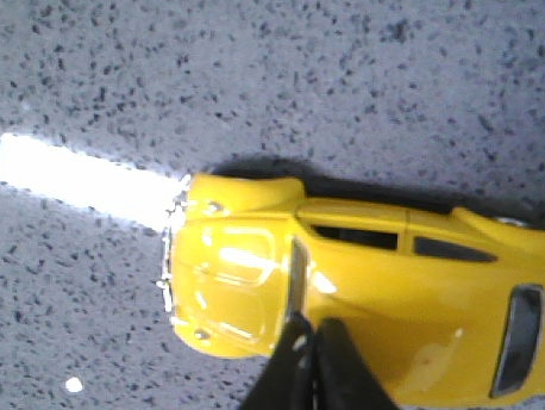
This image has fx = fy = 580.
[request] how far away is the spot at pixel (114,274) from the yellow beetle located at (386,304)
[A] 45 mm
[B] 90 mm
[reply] B
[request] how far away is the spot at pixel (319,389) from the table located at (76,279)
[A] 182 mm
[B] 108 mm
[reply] B
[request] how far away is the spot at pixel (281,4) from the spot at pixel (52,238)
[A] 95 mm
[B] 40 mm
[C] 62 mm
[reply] A
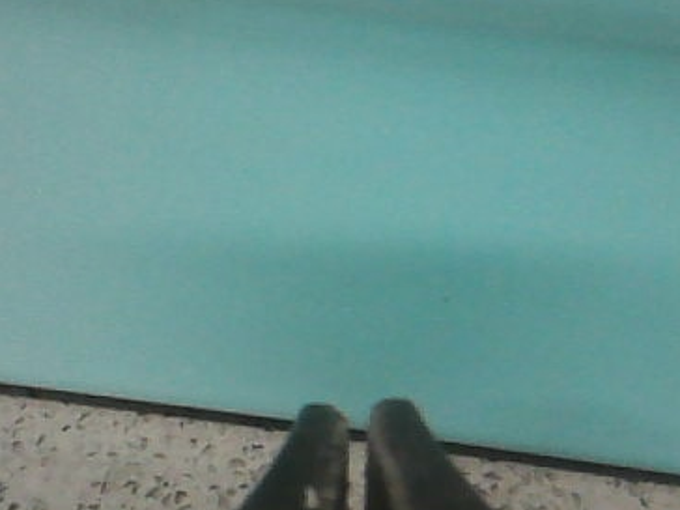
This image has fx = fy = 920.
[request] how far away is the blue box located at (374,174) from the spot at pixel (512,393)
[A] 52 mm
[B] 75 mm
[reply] A
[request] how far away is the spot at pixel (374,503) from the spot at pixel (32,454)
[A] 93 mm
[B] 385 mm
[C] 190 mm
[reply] A
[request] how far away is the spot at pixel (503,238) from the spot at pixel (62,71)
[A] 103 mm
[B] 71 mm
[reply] B
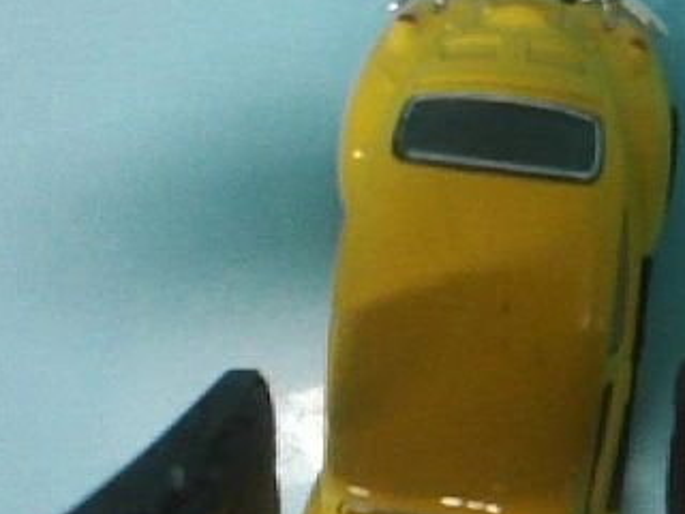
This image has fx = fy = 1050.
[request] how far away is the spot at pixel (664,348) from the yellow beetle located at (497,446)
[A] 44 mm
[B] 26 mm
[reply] A
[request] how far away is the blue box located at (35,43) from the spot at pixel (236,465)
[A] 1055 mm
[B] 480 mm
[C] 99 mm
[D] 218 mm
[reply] C
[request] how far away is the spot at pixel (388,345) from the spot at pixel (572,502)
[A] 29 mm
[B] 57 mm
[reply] A
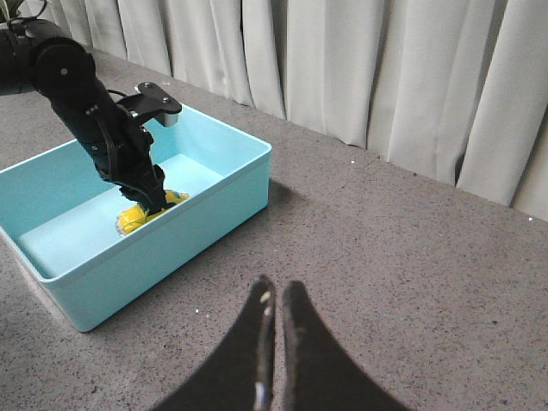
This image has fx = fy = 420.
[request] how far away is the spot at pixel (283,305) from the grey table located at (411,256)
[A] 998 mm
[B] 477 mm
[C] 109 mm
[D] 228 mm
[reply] B
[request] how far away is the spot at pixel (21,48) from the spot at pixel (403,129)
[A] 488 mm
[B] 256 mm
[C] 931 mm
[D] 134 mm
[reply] A
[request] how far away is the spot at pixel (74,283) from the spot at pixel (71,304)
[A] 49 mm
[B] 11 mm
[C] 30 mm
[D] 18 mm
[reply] C
